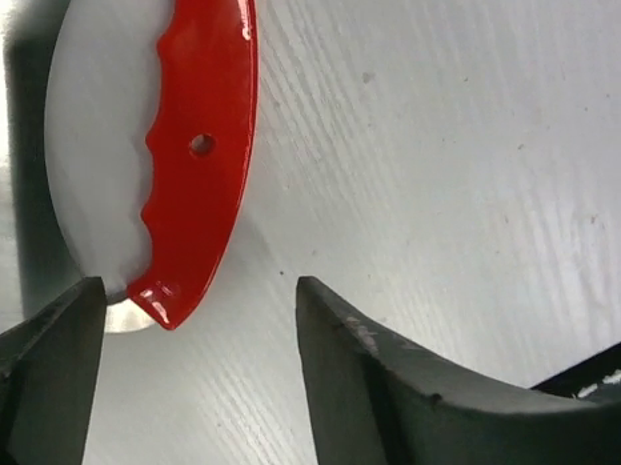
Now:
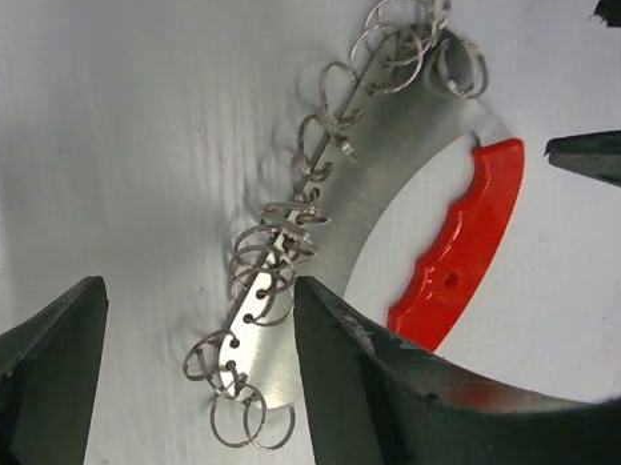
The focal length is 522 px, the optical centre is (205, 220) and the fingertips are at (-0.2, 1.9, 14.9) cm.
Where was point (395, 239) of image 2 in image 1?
[96, 128]
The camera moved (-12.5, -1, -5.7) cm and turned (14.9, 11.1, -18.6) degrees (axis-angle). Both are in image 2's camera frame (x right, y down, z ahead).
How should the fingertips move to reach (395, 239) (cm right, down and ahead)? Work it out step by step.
Match in image 1: (96, 128)
Lens distortion: small
Corrected for the turn = (96, 128) rotated by (-14.9, -11.1, 18.6) degrees = (4, 214)
Parallax in x = 4 - 395 = -391 px
Pixels from centre = 4 - 205 = -201 px
Depth = (focal length * move right - pixels from centre * move ahead) / parallax = (522 * (-12.5) - (-201) * (-5.7)) / (-391) = (-6525 - 1145.7) / (-391) = -7670.7 / (-391) = 19.6 cm
Right of the camera = (x - centre x) * depth / focal length = (395 - 205) * 19.6 / 522 = 7.1 cm
Down from the camera = (y - centre y) * depth / focal length = (239 - 220) * 19.6 / 522 = 0.7 cm
Offset = (right, down, depth) - fingertips = (7.1, 0.7, 19.6) - (-0.2, 1.9, 14.9) = (7.3, -1.2, 4.7) cm
Between the fingers? no
